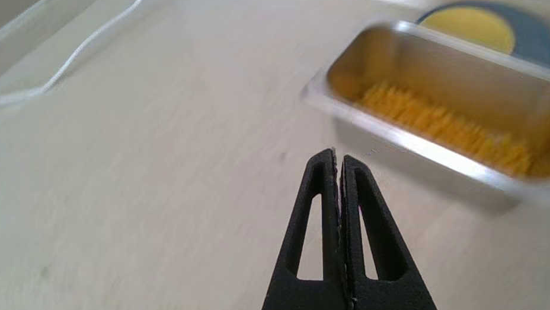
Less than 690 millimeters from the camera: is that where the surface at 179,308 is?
yes
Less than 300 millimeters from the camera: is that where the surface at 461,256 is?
no
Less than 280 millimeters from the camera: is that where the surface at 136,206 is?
no
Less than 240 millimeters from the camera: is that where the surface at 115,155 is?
no
